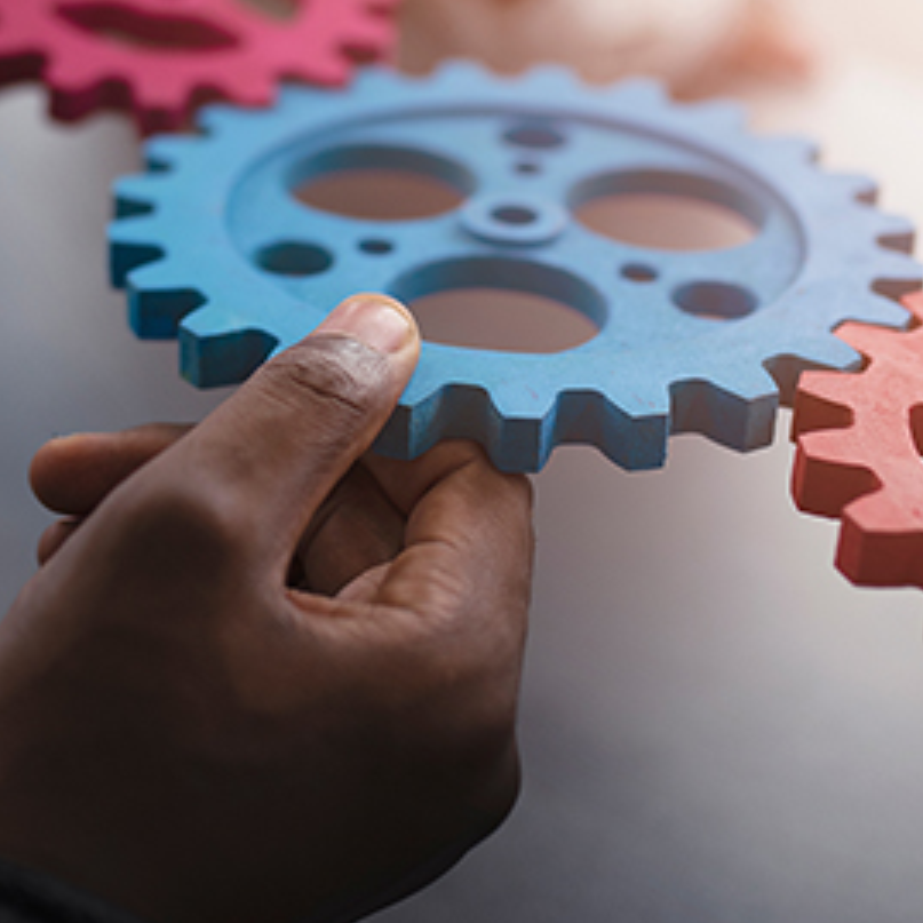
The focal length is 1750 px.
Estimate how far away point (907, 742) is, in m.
0.434
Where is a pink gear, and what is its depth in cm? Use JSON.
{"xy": [169, 5], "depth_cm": 51.7}
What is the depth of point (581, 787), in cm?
42.5
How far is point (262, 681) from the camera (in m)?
0.322
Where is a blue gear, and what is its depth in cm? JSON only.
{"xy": [519, 241], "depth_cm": 42.6}
